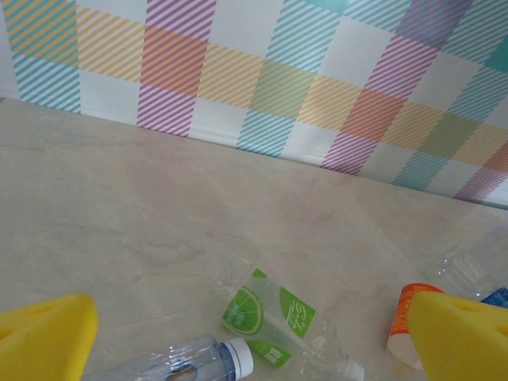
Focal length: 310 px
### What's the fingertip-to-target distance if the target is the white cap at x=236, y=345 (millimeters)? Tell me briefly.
203 mm in a straight line.

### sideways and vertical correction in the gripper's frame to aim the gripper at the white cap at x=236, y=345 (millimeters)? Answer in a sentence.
It's 11 mm left and 166 mm down in the gripper's frame.

